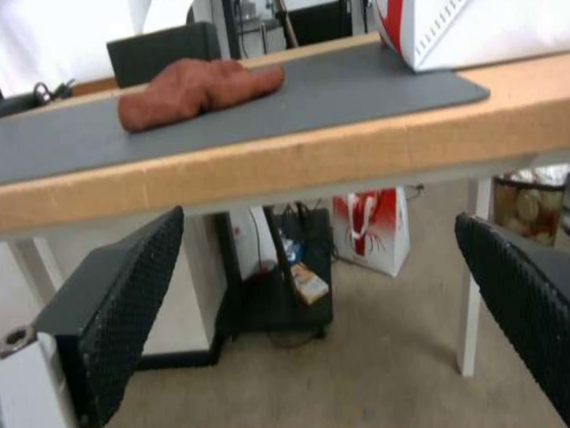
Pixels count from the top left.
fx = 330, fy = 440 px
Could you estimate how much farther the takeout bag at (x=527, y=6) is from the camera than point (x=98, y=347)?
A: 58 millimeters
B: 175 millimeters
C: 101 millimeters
B
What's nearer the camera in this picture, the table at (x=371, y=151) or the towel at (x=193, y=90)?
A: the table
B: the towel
A
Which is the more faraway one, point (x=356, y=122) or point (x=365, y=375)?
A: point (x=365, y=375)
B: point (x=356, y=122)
A
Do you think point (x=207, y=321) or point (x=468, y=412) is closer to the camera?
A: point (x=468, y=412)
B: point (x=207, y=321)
A
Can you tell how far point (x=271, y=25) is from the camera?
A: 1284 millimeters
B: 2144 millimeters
B
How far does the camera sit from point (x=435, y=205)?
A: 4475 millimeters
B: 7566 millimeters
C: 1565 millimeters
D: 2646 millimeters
C
